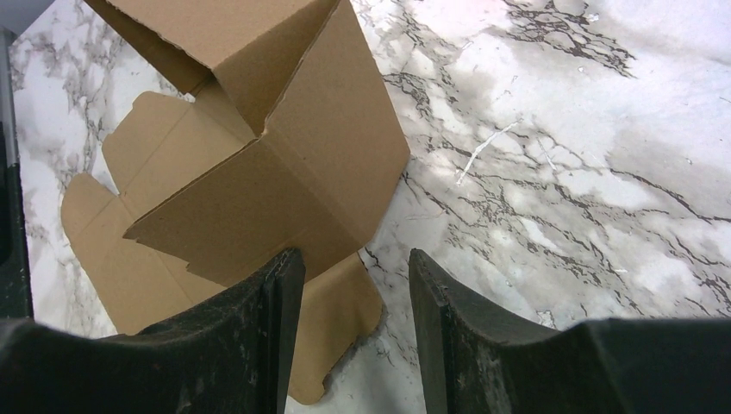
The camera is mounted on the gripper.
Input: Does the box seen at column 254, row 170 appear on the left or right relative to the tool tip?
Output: left
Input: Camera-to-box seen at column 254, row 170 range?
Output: around 107 millimetres
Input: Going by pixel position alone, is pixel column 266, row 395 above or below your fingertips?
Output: below
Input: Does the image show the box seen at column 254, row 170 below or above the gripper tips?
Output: above
